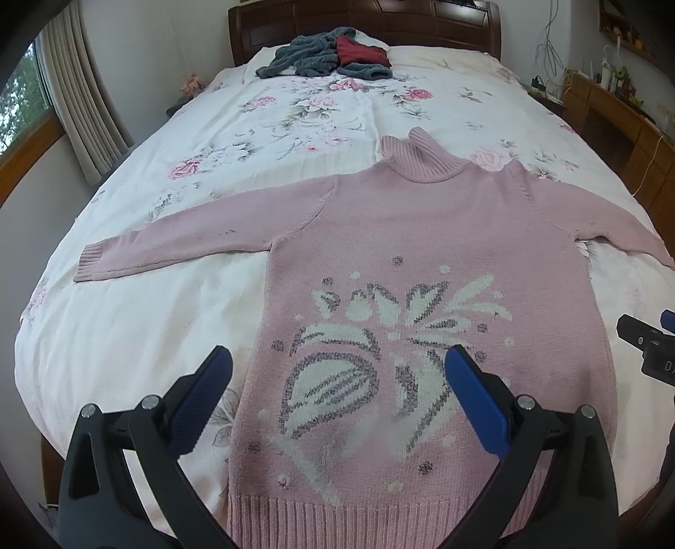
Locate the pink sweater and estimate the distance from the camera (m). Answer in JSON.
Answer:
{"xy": [422, 237], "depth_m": 0.316}

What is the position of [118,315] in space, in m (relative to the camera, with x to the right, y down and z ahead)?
(-0.321, 0.054, 0.274)

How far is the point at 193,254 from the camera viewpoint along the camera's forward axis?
0.329m

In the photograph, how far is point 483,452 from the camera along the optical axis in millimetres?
156

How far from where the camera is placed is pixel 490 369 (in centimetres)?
20.3

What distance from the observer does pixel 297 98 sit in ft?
2.263

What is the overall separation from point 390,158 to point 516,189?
0.732 feet

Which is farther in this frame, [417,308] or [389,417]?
[417,308]

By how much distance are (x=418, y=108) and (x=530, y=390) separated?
72.3 cm

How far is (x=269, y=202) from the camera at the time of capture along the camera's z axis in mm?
394

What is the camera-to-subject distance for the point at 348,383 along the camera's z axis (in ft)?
0.718

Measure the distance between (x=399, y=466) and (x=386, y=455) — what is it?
15 millimetres

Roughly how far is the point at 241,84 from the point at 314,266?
1.108 meters

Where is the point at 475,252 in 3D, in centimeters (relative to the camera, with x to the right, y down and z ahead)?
(16.9, -3.2, 29.0)

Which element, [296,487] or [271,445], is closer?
[296,487]

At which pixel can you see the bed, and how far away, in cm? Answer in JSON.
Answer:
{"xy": [295, 110], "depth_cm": 63.0}

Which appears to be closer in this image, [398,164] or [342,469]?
[342,469]

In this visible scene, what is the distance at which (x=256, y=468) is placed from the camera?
176 mm

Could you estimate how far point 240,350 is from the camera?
0.242 meters
